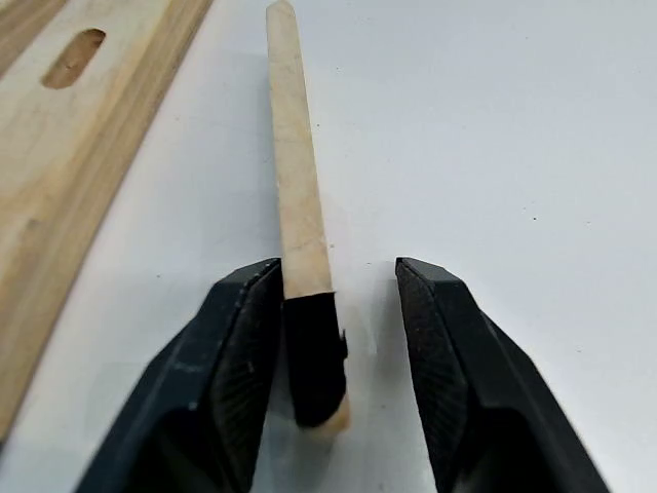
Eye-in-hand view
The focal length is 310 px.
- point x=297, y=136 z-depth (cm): 9.7
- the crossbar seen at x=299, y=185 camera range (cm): 9.0
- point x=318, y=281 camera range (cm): 7.8
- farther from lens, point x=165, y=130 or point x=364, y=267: point x=165, y=130
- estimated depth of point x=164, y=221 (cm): 11.4
